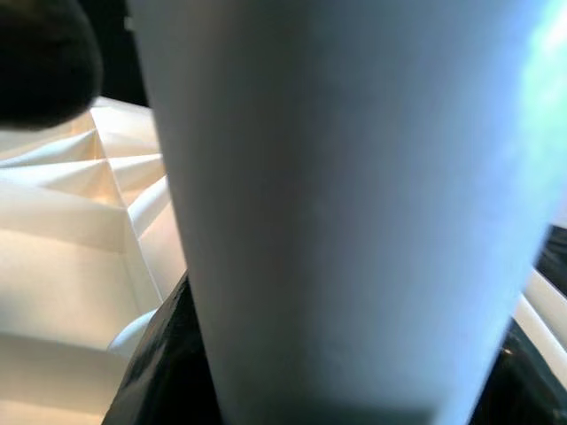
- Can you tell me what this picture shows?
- A smooth, pale grey tapered object fills the middle of the view between dark gripper parts, with a cream-coloured structure divided into compartments behind it.
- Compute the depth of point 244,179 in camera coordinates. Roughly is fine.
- 50 mm
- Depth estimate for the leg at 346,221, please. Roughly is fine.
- 49 mm
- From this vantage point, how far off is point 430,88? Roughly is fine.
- 44 mm
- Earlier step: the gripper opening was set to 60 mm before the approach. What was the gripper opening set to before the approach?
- The gripper opening was set to 60 mm.
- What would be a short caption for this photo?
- Close-up from a robot's gripper
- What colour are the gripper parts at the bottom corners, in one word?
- Black
